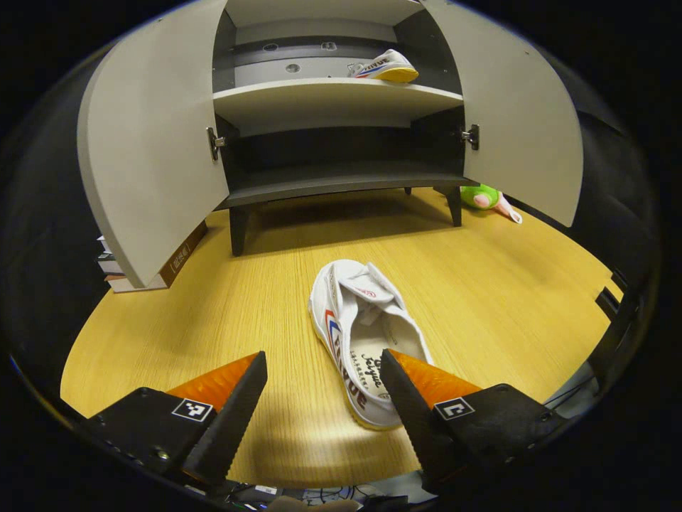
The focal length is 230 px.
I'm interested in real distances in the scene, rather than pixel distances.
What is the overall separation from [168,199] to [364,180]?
27.9 centimetres

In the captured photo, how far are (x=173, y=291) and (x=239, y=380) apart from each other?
314mm

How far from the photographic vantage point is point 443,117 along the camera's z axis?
366 millimetres

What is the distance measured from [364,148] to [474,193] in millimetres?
329

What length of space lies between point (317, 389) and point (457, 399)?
151 millimetres

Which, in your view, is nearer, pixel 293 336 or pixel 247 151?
pixel 293 336

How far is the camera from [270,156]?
53.8 centimetres

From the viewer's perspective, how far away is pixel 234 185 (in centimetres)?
38.1

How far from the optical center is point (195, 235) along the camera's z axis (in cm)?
44.5

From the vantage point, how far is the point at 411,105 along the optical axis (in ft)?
1.16

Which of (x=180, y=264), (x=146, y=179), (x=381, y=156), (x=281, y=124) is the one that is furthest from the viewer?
(x=381, y=156)

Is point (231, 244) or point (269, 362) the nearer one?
point (269, 362)

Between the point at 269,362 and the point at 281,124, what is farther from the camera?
the point at 281,124

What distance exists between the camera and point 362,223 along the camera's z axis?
1.559 feet

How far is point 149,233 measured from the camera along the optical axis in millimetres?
140

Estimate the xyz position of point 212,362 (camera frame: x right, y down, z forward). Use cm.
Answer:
(-14.5, 13.8, 20.3)

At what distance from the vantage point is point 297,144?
53.5 centimetres

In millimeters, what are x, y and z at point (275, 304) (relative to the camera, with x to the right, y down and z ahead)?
(-86, 72, 285)

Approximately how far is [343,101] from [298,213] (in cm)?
32.3

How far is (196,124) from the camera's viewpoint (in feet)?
0.65

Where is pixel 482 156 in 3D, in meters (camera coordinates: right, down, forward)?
(0.249, -0.197, 0.305)

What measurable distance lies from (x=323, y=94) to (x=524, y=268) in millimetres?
480

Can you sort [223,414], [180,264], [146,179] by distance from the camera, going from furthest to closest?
[180,264]
[146,179]
[223,414]
